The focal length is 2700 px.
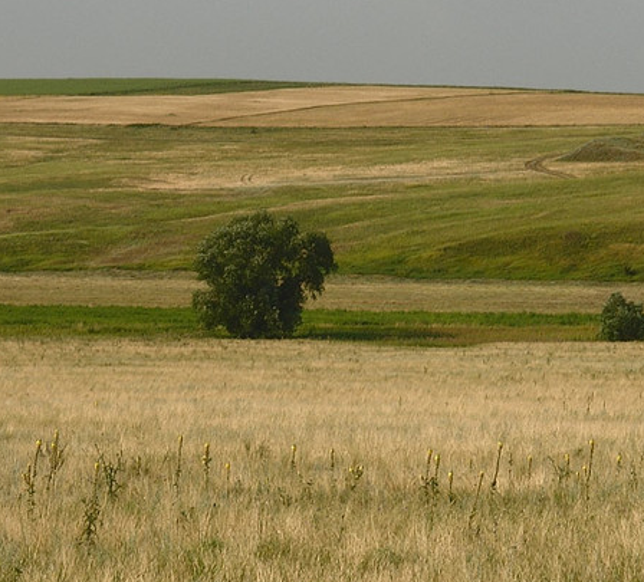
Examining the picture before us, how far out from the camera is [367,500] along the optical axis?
19615mm

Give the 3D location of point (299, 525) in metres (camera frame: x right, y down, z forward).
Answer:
(-0.14, 1.43, 16.51)

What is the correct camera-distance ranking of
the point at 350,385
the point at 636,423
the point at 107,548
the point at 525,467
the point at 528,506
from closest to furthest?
1. the point at 107,548
2. the point at 528,506
3. the point at 525,467
4. the point at 636,423
5. the point at 350,385

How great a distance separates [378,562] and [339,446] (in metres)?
13.4

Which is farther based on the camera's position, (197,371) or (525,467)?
(197,371)

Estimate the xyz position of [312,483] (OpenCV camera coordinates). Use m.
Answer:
(-0.07, 1.49, 20.84)

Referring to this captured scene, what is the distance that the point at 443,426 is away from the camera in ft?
115

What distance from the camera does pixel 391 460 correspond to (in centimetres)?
2447

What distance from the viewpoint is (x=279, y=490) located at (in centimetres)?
2033

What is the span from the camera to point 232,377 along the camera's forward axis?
6917cm

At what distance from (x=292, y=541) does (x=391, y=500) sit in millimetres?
3988

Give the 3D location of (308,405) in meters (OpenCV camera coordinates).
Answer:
(-0.24, 2.01, 47.17)

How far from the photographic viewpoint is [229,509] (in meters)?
17.8

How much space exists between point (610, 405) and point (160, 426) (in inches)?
656

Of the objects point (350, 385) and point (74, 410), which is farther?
point (350, 385)

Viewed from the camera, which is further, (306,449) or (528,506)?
(306,449)

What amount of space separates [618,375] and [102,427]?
38423mm

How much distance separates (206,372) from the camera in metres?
72.5

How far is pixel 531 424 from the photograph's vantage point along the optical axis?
35.9m

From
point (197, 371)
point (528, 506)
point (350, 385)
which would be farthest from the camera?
point (197, 371)

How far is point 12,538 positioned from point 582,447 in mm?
13213

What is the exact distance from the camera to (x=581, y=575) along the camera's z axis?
13699 mm

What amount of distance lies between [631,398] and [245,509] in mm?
36133
